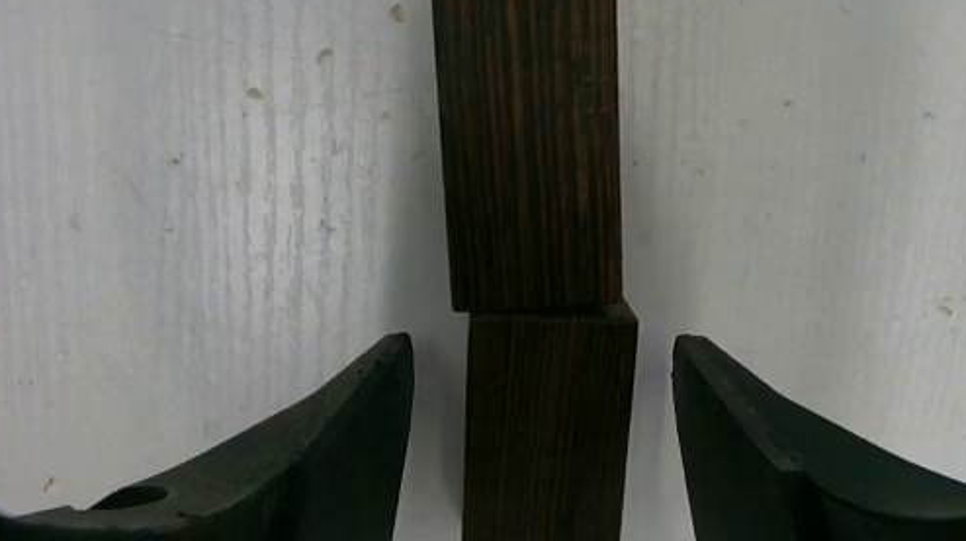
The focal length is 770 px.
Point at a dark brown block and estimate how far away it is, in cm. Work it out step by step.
Location: (525, 18)
Edge pixels: (441, 130), (617, 124)
Span in the image = sqrt((617 - 441)**2 + (130 - 124)**2) = 176 px
True span ~ 2.7 cm
Distance = focal length * true span / span in the image = 770 * 2.7 / 176 = 11.8 cm
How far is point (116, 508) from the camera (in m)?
0.07
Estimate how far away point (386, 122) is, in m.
0.15
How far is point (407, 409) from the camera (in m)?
0.14
